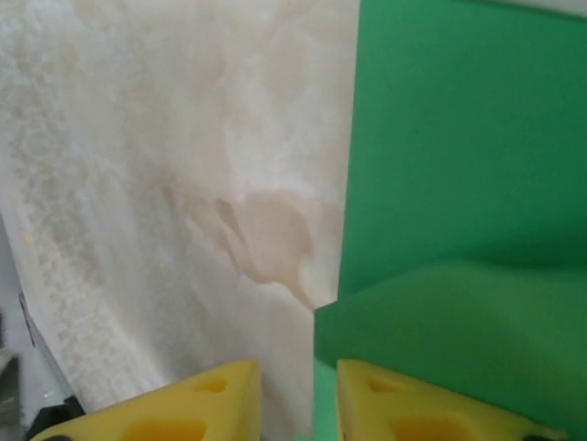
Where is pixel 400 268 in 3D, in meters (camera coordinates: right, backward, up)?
(0.017, -0.083, -0.008)

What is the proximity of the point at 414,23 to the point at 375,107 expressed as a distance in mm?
14

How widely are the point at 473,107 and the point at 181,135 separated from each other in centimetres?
9.3

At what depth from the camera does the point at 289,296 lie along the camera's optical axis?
0.120 m

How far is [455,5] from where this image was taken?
0.202 feet

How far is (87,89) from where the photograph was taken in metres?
0.190

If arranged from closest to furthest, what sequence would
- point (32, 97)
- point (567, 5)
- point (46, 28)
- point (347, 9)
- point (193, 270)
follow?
point (567, 5), point (347, 9), point (193, 270), point (46, 28), point (32, 97)

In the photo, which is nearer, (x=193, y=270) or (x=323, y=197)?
(x=323, y=197)

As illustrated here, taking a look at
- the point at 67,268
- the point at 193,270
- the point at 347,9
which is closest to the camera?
the point at 347,9

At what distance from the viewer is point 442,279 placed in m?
0.075

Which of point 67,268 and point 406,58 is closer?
point 406,58

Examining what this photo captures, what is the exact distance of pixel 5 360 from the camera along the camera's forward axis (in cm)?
10.5

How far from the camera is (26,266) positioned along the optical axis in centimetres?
48.2

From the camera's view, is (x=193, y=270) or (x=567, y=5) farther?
(x=193, y=270)

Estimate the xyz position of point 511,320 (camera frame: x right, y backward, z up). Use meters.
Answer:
(0.029, -0.067, -0.013)

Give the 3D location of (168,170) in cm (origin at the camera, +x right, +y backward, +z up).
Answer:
(-3.8, -15.3, 1.5)

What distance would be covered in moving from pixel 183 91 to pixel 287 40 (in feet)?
0.156

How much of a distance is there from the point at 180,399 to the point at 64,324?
0.365 metres

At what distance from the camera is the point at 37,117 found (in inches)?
10.73

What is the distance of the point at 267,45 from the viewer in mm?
97

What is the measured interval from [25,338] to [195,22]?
650 millimetres

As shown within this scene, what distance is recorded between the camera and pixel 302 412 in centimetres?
13.2

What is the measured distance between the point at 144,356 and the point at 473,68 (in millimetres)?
216
